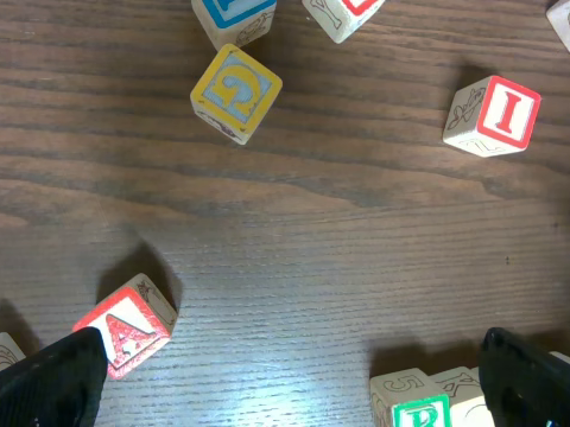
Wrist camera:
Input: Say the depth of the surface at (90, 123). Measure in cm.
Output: 18.7 cm
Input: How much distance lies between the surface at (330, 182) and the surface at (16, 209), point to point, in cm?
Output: 15.4 cm
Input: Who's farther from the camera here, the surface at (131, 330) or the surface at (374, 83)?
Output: The surface at (374, 83)
